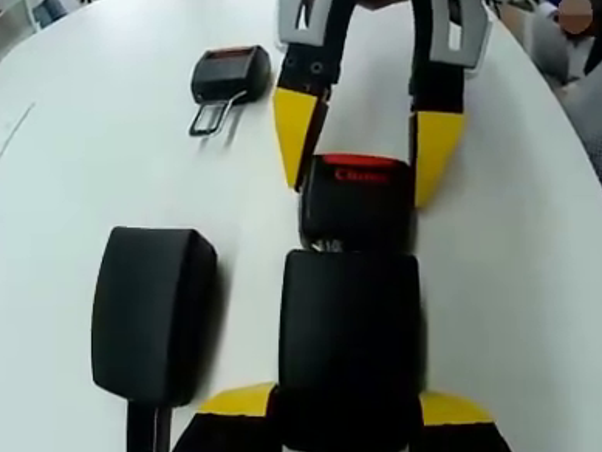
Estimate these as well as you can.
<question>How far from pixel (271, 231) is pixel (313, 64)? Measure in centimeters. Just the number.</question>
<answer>8.3</answer>
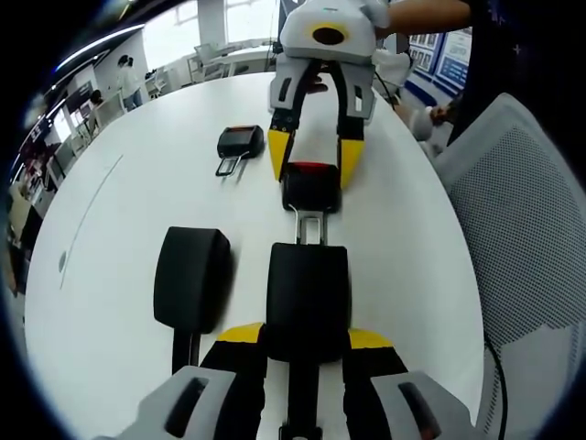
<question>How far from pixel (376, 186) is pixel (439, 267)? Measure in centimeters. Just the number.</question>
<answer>10.6</answer>
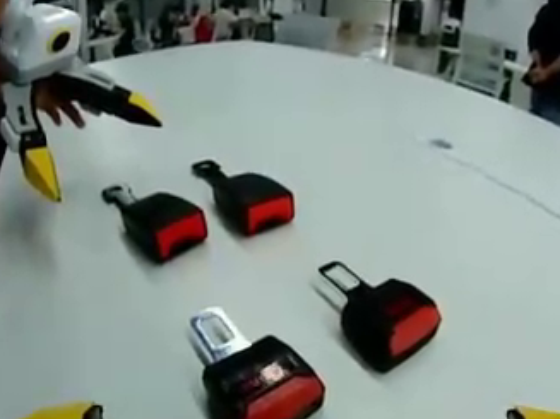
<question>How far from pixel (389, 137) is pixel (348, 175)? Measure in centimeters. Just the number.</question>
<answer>16.3</answer>
